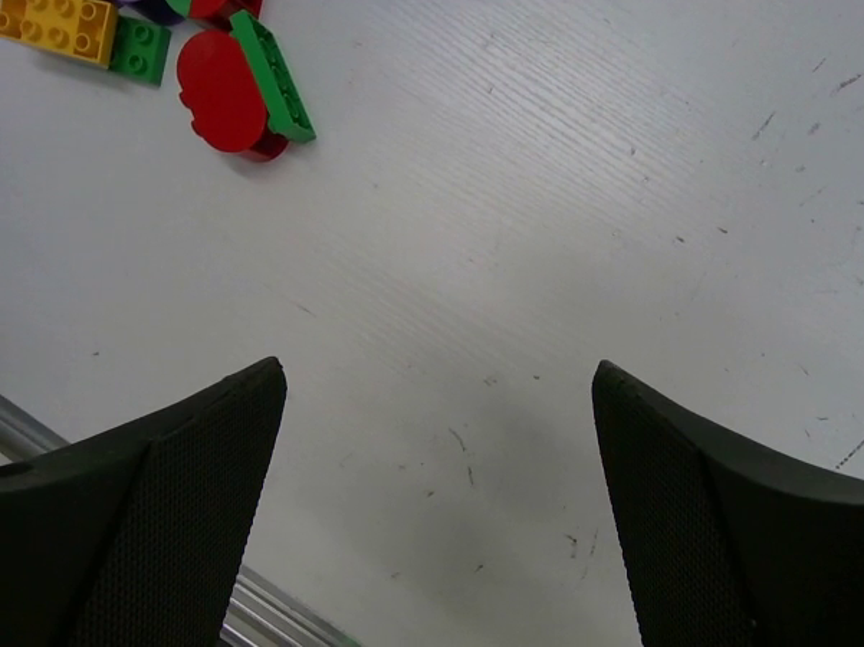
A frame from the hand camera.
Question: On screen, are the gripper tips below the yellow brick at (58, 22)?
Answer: Yes.

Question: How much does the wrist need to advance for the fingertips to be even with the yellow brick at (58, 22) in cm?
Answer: About 22.3 cm along the axis.

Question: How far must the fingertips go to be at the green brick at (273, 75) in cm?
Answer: 20.8 cm in a straight line.

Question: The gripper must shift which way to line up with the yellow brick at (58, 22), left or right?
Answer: From what I can see, left.

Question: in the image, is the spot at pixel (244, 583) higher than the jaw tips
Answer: No.

